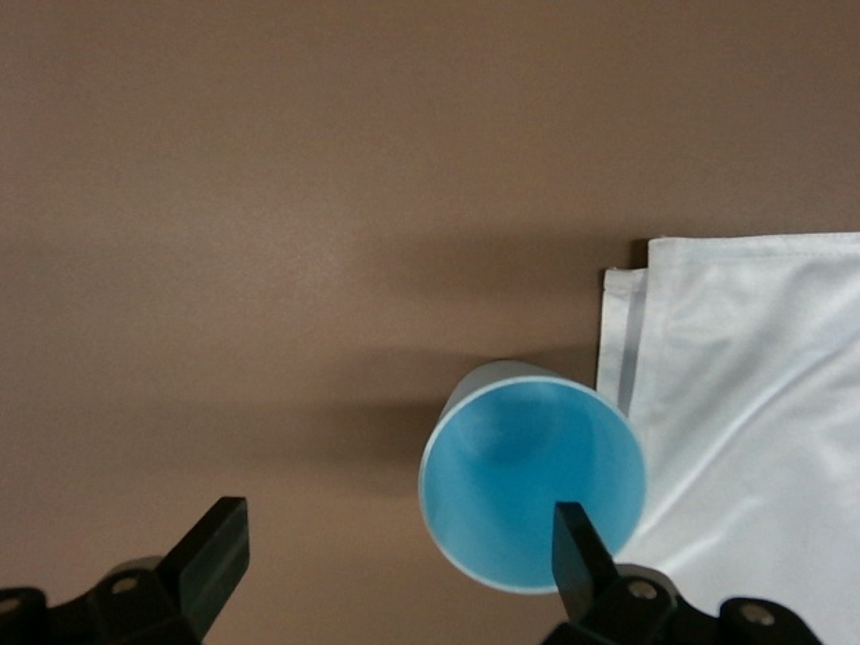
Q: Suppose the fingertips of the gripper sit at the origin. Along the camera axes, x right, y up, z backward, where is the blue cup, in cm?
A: (5.6, 0.7, -9.1)
